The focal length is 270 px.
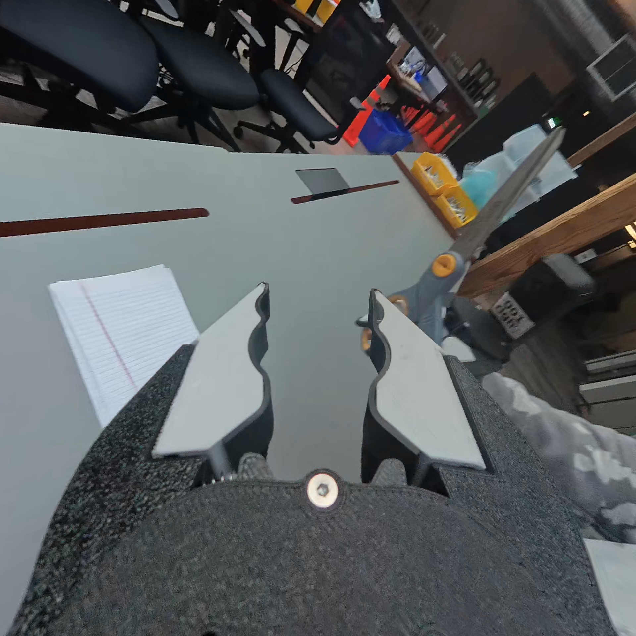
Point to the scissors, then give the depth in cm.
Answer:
(433, 299), 20.3 cm

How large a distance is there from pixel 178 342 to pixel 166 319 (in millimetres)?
37

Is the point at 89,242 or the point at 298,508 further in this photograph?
the point at 89,242

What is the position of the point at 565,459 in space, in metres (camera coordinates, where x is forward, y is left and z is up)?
(0.332, -0.308, -0.176)

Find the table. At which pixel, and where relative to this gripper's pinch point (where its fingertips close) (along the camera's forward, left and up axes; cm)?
(309, 234), offset (54.9, 2.1, 20.6)

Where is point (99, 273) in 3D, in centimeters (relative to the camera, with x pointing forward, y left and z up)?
(35.6, 29.2, 5.9)

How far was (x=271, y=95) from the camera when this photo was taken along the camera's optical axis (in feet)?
5.306

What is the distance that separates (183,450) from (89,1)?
5.343ft

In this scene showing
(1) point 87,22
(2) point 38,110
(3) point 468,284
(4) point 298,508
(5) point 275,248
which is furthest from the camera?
(3) point 468,284

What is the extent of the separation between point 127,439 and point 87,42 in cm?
138.3

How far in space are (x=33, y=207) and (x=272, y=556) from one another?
1.645 feet

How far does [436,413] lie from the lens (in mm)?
71

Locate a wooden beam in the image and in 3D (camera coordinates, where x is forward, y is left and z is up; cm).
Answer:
(550,234), at (146.0, -127.3, 45.8)

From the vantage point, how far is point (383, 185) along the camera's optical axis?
122.7 cm

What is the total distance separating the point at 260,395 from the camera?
0.076m

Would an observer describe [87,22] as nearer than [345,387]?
No

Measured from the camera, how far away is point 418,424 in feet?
0.224

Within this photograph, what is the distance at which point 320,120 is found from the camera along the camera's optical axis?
182.2 centimetres

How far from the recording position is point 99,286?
34.9 centimetres

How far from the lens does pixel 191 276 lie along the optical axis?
0.433 meters
